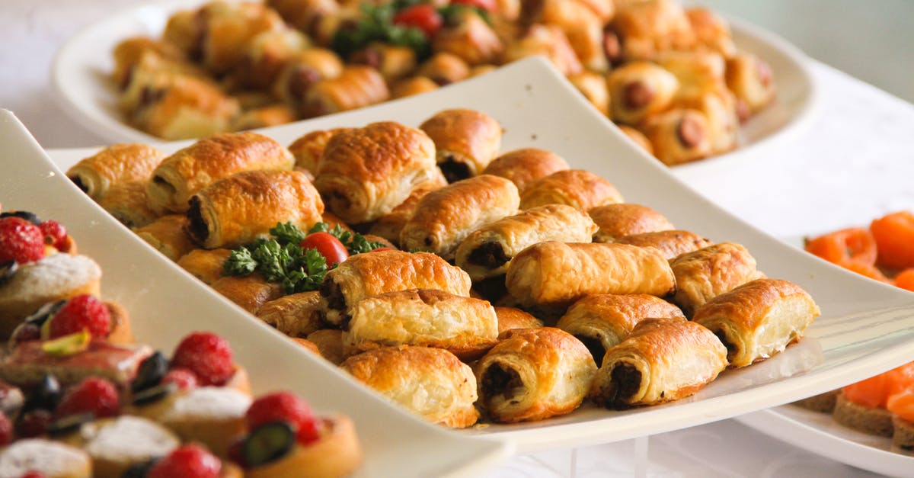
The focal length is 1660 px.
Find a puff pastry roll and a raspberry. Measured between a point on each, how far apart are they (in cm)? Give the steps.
Puff pastry roll: pixel (585, 272), depth ≈ 68.1 cm
Raspberry: pixel (90, 399), depth ≈ 49.4 cm
Difference across the image ≈ 16.5 cm
Depth difference = 68.1 - 49.4 = 18.7 cm
Total distance = sqrt(difference across the image^2 + depth difference^2) = sqrt(16.5^2 + 18.7^2) = 24.9 cm
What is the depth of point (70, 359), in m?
0.517
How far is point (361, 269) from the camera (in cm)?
64.3
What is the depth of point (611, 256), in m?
0.694
